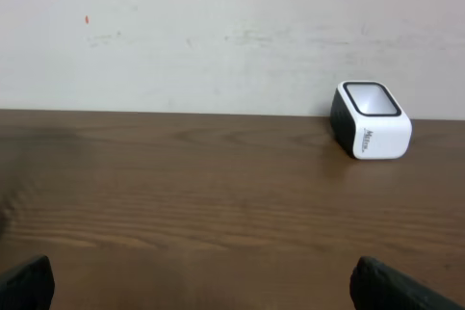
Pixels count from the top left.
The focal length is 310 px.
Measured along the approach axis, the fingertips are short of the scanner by 360 millimetres.
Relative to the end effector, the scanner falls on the right.
